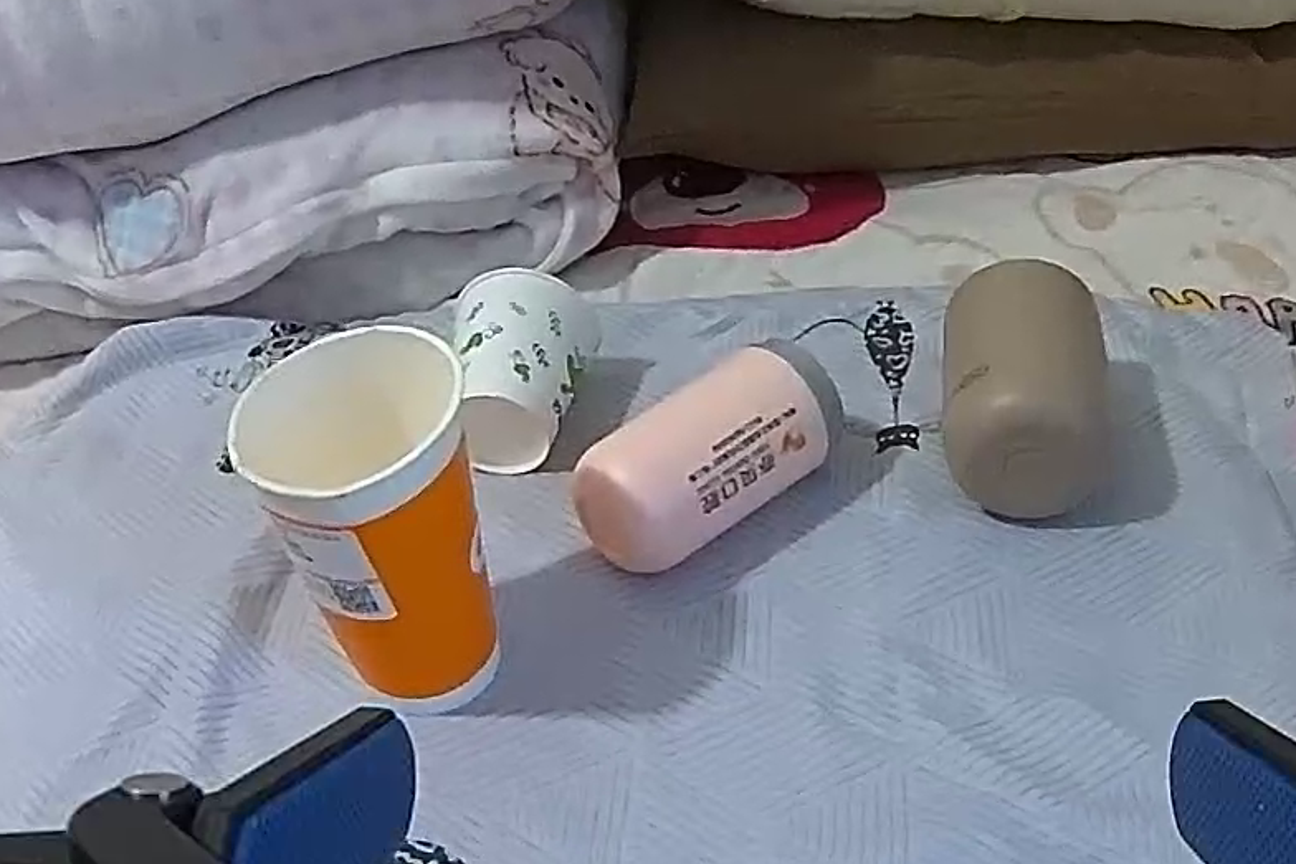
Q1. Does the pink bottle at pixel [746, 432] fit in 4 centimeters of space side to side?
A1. No

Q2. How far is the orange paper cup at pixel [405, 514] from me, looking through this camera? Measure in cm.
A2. Close to 38.4 centimeters.

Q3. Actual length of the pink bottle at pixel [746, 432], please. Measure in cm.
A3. I'd say 12.0 centimeters.

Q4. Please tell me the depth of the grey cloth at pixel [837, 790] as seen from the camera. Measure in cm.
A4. It's about 43.0 centimeters away.

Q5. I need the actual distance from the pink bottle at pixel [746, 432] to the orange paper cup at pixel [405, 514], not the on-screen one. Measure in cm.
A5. I get 16.1 centimeters.

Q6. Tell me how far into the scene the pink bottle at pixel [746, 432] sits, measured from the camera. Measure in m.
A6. It's about 0.502 meters away.

